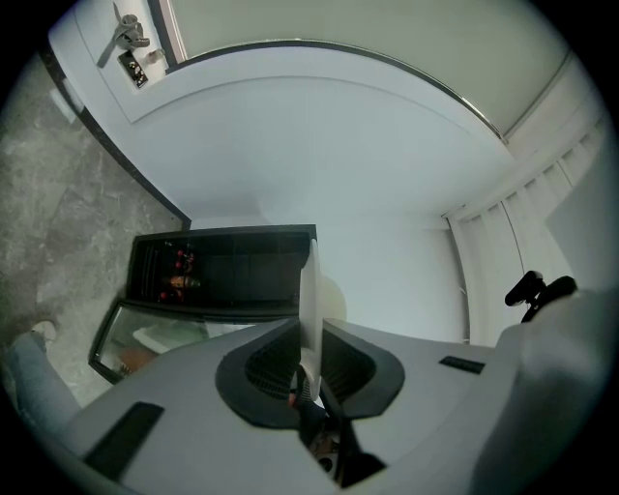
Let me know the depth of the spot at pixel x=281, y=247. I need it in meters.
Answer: Somewhere near 0.741 m.
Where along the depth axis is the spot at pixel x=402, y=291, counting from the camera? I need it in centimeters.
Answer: It's roughly 106.3 cm from the lens.
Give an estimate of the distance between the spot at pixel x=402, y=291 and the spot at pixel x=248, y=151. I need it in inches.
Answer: approx 55.0 in
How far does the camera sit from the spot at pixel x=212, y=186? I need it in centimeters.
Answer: Close to 67.2 cm.
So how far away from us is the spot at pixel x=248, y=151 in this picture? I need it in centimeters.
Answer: It's about 52.7 cm away.
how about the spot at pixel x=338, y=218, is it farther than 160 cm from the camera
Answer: no
